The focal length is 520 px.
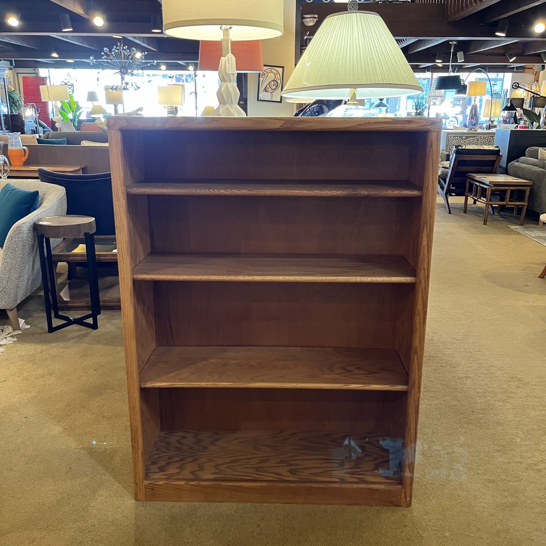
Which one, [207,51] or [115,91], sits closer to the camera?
[207,51]

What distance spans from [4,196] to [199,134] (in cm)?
228

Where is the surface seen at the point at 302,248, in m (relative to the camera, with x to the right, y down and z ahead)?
(0.11, -0.09, 1.94)

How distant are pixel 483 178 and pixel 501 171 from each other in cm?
116

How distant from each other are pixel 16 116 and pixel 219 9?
12051 millimetres

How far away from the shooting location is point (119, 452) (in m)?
2.14

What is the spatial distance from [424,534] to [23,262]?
267 centimetres

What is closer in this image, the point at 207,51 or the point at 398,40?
the point at 207,51

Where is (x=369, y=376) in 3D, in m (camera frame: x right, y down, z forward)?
(0.34, 0.36, 1.81)

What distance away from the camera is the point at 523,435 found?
7.46 feet

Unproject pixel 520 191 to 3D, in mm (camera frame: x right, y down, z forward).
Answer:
(3221, -1065, 6777)

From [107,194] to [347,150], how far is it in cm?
244

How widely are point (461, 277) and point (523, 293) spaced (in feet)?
1.75

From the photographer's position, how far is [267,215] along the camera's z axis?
1.92 meters

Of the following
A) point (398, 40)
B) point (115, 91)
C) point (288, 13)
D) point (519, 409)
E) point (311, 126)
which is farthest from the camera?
point (398, 40)

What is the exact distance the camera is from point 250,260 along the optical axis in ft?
6.04

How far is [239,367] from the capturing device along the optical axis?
190cm

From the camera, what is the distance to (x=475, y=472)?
80.4 inches

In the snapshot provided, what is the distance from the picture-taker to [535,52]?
34.7 feet

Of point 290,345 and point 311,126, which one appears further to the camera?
point 290,345

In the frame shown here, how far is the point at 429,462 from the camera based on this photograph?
2.10 meters

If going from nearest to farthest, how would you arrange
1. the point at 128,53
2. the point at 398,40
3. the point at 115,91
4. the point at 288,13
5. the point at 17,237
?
1. the point at 17,237
2. the point at 288,13
3. the point at 115,91
4. the point at 128,53
5. the point at 398,40

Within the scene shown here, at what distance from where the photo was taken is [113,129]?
1.56 metres
